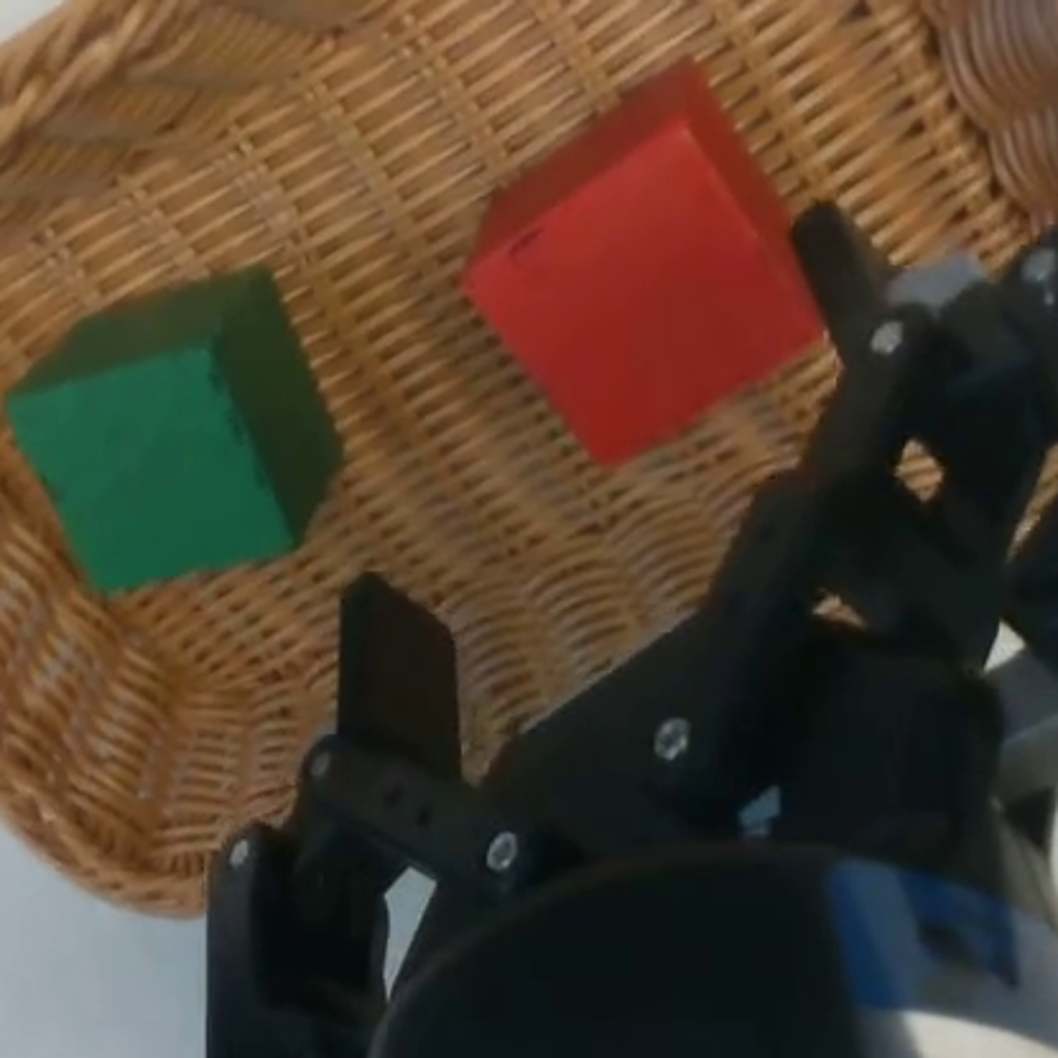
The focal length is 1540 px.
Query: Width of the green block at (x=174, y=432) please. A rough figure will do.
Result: Approx. 7 centimeters
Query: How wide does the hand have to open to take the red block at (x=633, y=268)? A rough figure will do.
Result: Approx. 6 centimeters
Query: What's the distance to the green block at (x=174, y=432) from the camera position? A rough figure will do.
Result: Approx. 32 centimeters
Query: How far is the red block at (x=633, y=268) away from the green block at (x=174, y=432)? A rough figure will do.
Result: Approx. 10 centimeters
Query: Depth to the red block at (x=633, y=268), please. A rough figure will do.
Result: Approx. 28 centimeters
